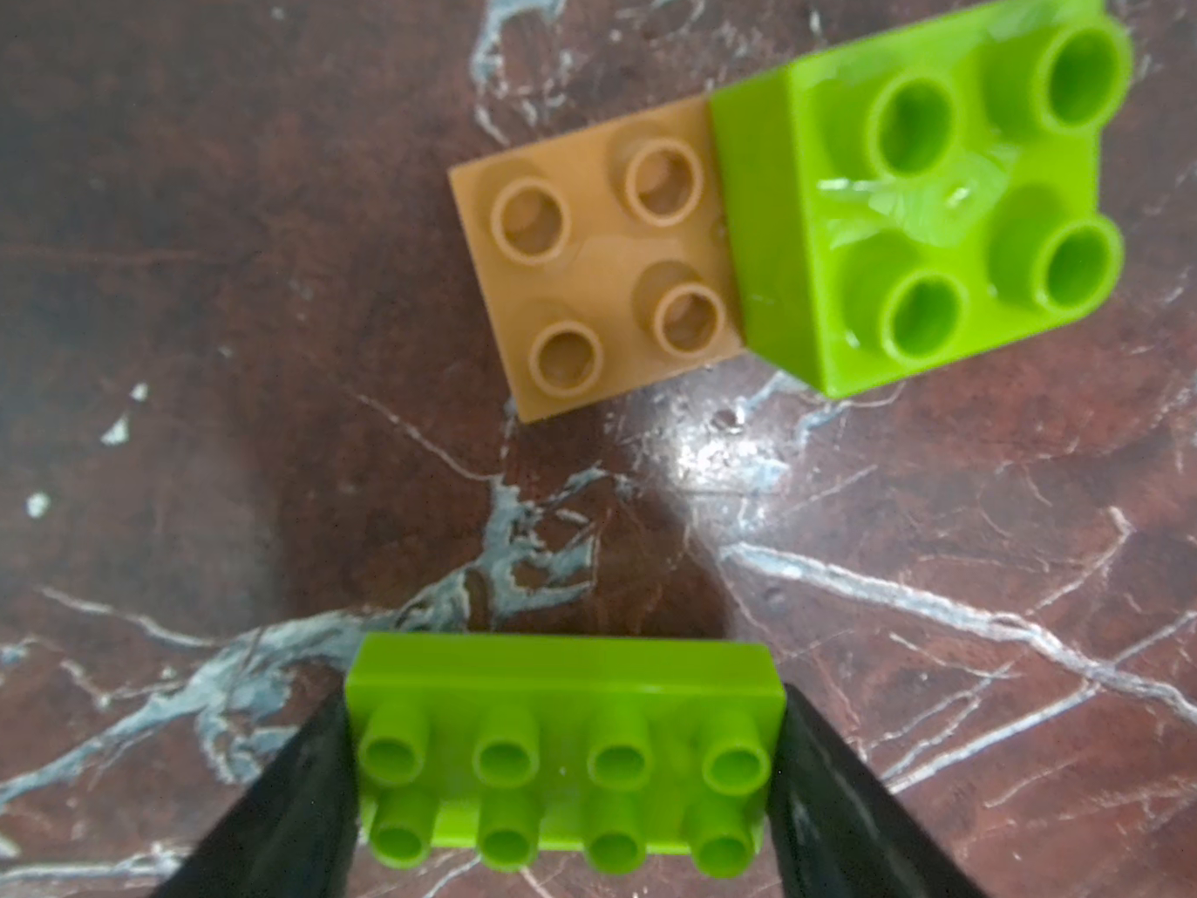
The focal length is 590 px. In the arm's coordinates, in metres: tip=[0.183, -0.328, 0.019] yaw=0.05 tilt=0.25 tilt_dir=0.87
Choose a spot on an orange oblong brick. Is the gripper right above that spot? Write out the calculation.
Orange oblong brick: at (593, 214)
Spot straight below the gripper: (559, 709)
Error right in the image: about 0.005 m
Error up in the image: about 0.073 m
Image right, in the arm's axes = (cos(yaw), sin(yaw)) = (cos(0.05), sin(0.05)) = (0.999, 0.050)
Image up, in the arm's axes = (-sin(yaw), cos(yaw)) = (-0.050, 0.999)
Move = error right * image right + error up * image up = 0.005 * (0.999, 0.050) + 0.073 * (-0.050, 0.999) = (0.001, 0.073) m
New position = tip + move = (0.183, -0.328) + (0.001, 0.073) = (0.184, -0.255) m
Length of the move = sqrt(0.001^2 + 0.073^2) = 0.073 m
Lined up (within 0.02 m)? 0.073 >= 0.02, so no
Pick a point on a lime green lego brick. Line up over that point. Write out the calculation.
Lime green lego brick: at (924, 239)
Spot straight below the gripper: (559, 709)
Error right in the image: about 0.033 m
Error up in the image: about 0.071 m
Image right, in the arm's axes = (cos(yaw), sin(yaw)) = (cos(0.05), sin(0.05)) = (0.999, 0.050)
Image up, in the arm's axes = (-sin(yaw), cos(yaw)) = (-0.050, 0.999)
Move = error right * image right + error up * image up = 0.033 * (0.999, 0.050) + 0.071 * (-0.050, 0.999) = (0.029, 0.073) m
New position = tip + move = (0.183, -0.328) + (0.029, 0.073) = (0.212, -0.255) m
Length of the move = sqrt(0.029^2 + 0.073^2) = 0.079 m
Lined up to begin with (within 0.02 m)? 0.079 >= 0.02, so no
